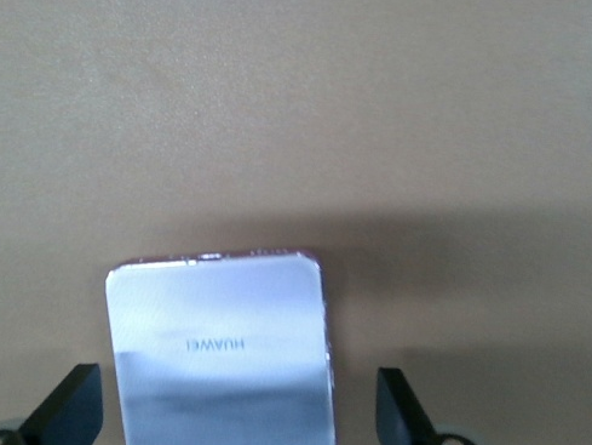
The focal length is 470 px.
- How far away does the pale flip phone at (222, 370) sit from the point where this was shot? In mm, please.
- 155 mm
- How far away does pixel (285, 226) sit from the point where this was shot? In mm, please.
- 168 mm
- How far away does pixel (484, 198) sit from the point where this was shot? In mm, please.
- 168 mm
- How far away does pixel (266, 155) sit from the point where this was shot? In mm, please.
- 165 mm
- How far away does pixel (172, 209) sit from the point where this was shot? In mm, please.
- 166 mm
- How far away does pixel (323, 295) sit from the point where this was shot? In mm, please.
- 155 mm
